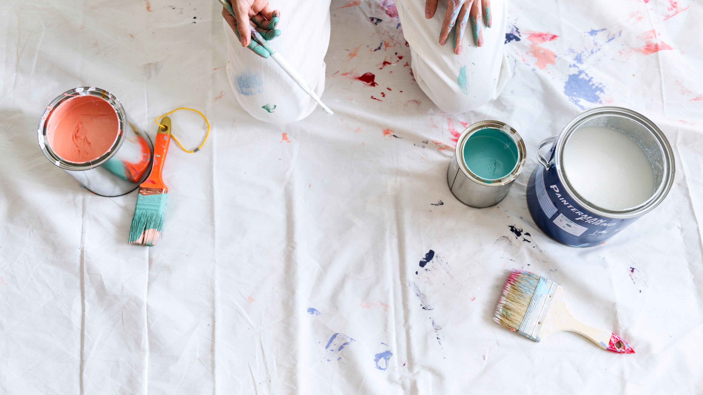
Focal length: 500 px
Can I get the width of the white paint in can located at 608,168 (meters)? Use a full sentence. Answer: The real width of the white paint in can located at 608,168 is roughly 0.145m.
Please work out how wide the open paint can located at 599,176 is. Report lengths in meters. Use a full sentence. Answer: From the image, the width of the open paint can located at 599,176 is estimated at 0.168m.
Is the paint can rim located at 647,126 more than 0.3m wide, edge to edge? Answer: No.
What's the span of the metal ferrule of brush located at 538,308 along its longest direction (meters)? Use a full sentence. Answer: The longest visible dimension of the metal ferrule of brush located at 538,308 is 0.090m.
